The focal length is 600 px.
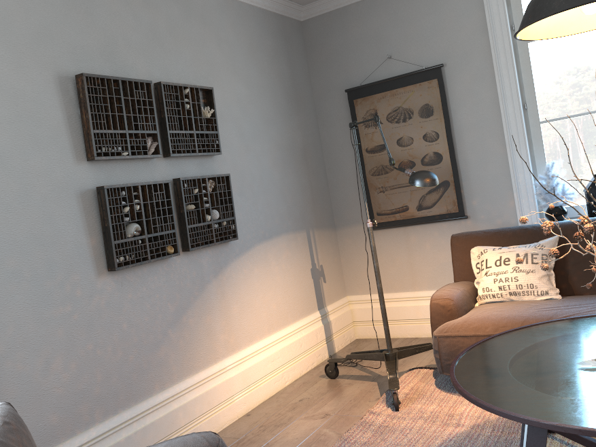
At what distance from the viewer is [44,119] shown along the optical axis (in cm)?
269

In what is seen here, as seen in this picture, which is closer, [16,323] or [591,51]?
[16,323]

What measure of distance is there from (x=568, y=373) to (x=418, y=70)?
2885mm

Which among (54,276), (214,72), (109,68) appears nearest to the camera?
(54,276)

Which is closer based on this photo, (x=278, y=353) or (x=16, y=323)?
(x=16, y=323)

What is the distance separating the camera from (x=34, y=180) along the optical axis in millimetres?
2616

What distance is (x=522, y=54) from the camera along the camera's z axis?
4177 mm

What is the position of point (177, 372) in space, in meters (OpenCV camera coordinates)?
(-0.65, 0.80, 3.23)

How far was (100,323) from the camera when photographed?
283cm

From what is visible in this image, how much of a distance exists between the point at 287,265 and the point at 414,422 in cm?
158

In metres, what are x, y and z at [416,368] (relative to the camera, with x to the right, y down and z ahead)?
(0.75, 0.92, 3.84)

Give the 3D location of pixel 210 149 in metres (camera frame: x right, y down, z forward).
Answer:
(-0.53, -0.45, 3.62)

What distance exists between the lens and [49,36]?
2774mm

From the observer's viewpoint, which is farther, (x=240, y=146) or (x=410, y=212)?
(x=410, y=212)

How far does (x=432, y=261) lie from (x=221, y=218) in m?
1.84

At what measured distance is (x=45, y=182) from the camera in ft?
8.73

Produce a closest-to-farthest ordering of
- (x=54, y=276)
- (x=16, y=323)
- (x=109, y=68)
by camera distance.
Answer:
(x=16, y=323), (x=54, y=276), (x=109, y=68)

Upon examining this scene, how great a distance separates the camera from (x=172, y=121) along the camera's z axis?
3.34 metres

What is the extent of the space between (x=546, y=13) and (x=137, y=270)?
85.5 inches

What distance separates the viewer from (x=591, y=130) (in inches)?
159

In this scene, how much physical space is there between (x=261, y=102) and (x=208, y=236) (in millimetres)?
1236

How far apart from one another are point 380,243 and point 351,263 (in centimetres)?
32

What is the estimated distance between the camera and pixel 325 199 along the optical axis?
4917 millimetres
